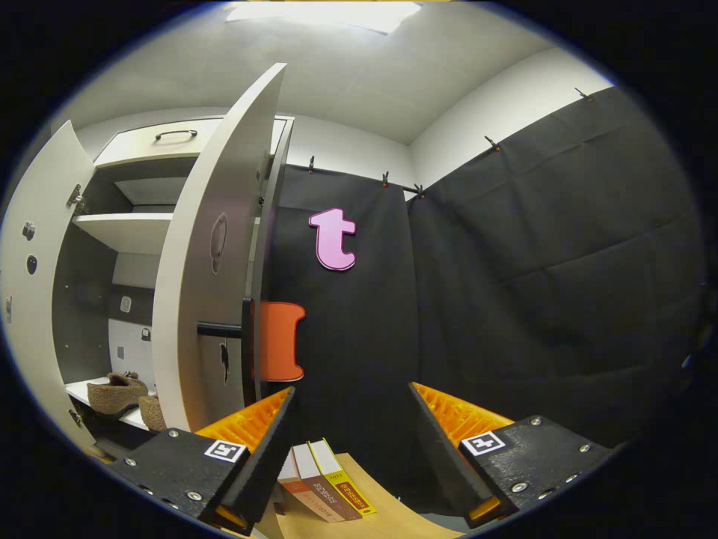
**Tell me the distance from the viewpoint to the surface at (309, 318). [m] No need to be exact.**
~0.83 m.

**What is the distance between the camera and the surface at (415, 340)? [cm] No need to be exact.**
~90 cm.

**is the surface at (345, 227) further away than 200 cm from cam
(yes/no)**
No.

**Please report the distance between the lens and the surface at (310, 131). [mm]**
~1794 mm.

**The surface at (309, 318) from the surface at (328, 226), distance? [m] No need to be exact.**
~0.44 m.

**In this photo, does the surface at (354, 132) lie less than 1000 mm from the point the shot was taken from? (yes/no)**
No.

